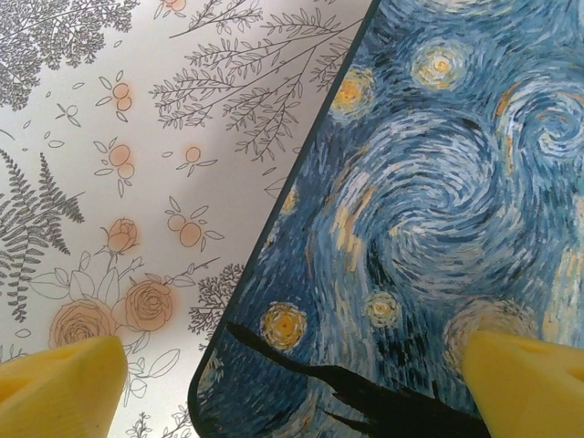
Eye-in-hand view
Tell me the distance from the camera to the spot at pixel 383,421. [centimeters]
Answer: 9.4 cm
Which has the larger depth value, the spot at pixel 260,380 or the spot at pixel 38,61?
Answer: The spot at pixel 38,61
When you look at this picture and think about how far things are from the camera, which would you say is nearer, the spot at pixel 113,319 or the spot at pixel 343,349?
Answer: The spot at pixel 343,349
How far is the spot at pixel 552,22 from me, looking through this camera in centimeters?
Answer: 9.5 cm
